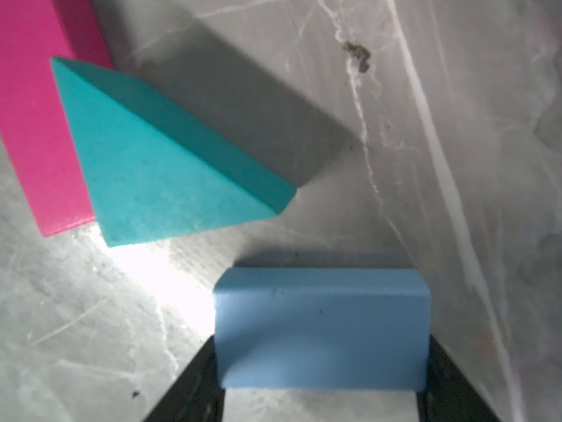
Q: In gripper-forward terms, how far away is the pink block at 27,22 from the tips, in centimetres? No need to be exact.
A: Around 2 centimetres
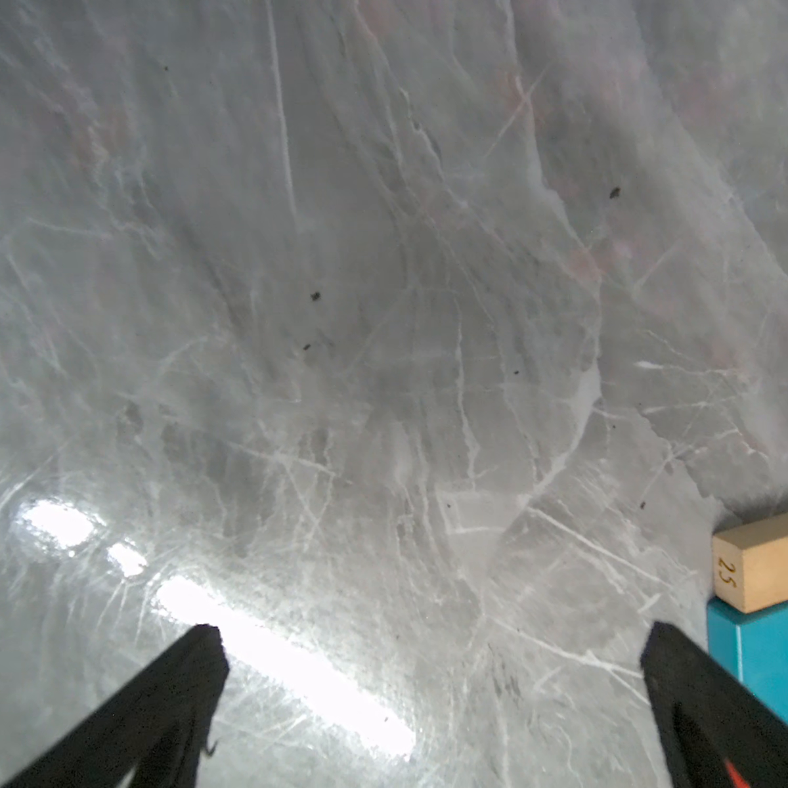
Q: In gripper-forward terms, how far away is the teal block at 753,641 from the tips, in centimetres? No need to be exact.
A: Around 5 centimetres
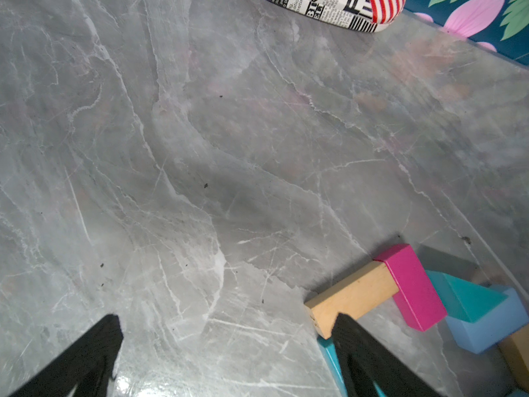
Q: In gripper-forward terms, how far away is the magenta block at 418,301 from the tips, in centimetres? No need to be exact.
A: Around 7 centimetres
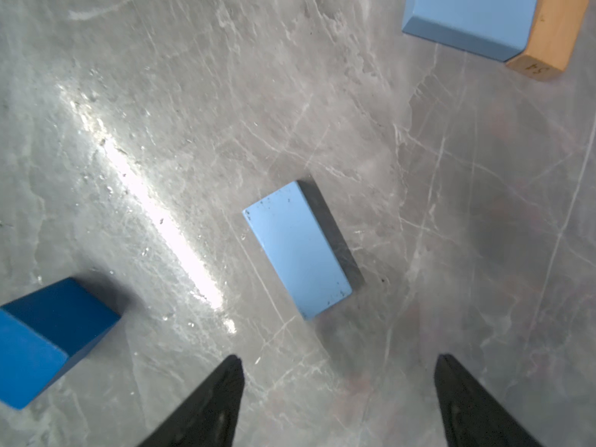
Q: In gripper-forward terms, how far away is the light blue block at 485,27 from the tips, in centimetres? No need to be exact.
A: Around 9 centimetres
